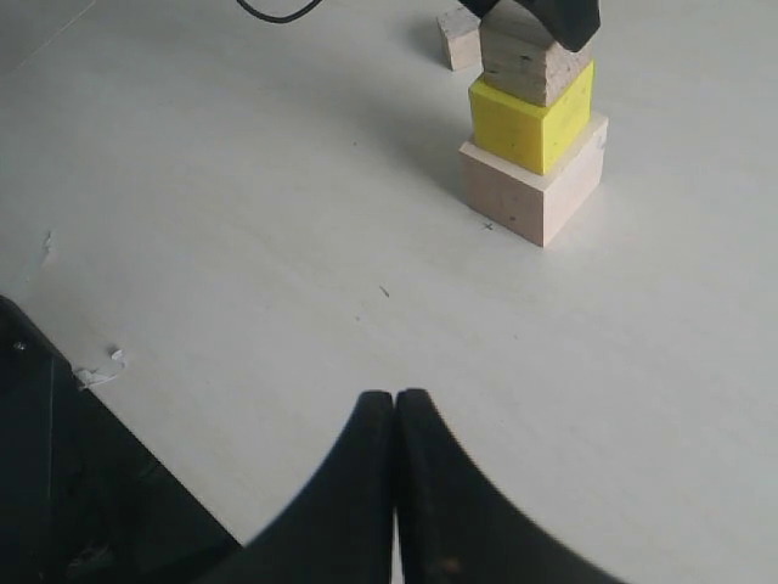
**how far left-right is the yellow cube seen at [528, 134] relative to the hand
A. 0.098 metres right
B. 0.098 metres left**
A. 0.098 metres right

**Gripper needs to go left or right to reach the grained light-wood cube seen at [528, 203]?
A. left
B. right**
B. right

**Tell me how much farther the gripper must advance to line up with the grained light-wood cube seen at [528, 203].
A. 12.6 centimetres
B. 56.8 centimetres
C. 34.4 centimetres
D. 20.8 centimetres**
C. 34.4 centimetres

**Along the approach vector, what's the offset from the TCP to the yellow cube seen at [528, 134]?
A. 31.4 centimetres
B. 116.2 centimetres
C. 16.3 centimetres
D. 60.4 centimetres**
A. 31.4 centimetres

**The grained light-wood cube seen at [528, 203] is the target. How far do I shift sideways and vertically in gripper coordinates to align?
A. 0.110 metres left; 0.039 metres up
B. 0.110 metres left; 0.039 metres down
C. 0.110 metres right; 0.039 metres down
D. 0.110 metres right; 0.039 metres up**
C. 0.110 metres right; 0.039 metres down

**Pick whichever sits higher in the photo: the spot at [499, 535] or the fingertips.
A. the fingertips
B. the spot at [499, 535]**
A. the fingertips

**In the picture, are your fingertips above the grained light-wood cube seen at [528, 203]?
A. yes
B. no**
B. no

